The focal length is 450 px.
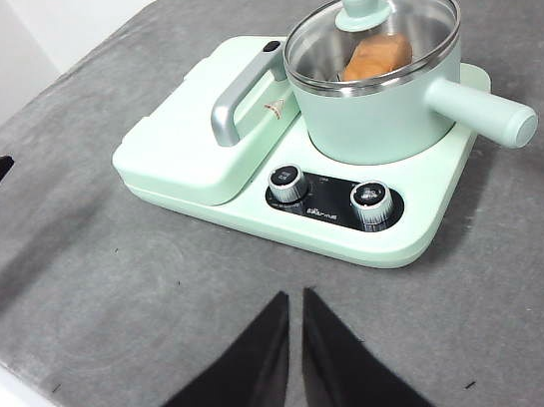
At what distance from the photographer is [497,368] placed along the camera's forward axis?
0.316m

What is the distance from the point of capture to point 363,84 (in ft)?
1.139

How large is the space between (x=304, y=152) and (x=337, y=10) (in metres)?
0.138

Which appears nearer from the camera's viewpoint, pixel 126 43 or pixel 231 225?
pixel 231 225

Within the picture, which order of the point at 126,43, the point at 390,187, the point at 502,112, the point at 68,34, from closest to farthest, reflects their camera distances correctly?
the point at 502,112
the point at 390,187
the point at 126,43
the point at 68,34

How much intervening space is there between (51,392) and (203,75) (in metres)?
0.379

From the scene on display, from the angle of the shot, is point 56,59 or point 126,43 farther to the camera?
point 56,59

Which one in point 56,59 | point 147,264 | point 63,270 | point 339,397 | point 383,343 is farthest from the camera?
point 56,59

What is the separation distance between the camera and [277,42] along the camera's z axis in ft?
1.545

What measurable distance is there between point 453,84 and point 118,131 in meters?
0.529

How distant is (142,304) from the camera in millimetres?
465

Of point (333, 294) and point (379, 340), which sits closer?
point (379, 340)

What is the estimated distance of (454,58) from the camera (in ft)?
1.193

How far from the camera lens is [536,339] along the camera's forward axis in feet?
1.048

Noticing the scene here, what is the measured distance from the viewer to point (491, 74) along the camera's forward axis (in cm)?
52.4

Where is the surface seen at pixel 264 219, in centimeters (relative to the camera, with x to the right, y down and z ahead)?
(-0.7, 1.5, 41.4)

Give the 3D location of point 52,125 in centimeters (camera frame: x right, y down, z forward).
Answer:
(-37.9, -13.6, 80.0)

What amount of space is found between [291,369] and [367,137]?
205 mm

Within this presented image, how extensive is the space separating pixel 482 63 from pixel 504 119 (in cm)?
27.6

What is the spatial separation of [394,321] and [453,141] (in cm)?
16.9

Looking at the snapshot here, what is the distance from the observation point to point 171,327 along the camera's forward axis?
43.4cm

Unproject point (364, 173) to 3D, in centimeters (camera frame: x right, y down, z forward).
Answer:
(8.5, -2.8, 40.9)

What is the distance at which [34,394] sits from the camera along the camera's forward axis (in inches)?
17.14
